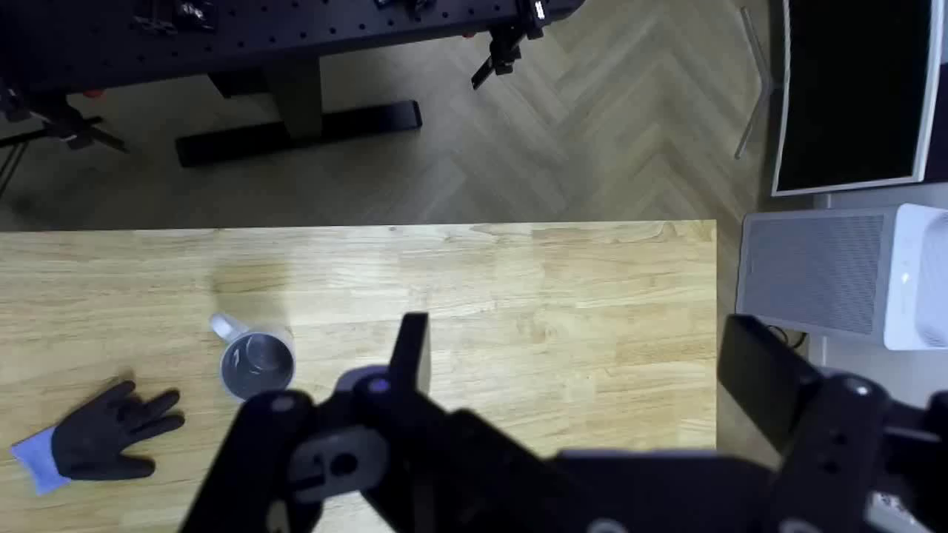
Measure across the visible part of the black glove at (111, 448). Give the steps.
Actual size ≈ 11.5 cm
Endpoints: (83, 403), (131, 479)
Apparent size = √((131 - 83)² + (479 - 403)²) = 90 px
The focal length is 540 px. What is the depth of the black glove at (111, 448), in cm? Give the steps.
Depth = focal length × actual size / apparent size = 540 × 11.5 / 90 = 69.0 cm
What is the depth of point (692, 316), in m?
0.94
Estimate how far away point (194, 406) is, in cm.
72.8
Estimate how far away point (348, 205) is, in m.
1.45
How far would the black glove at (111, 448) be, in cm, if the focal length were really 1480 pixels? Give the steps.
Depth = focal length × actual size / apparent size = 1480 × 11.5 / 90 = 189.1 cm
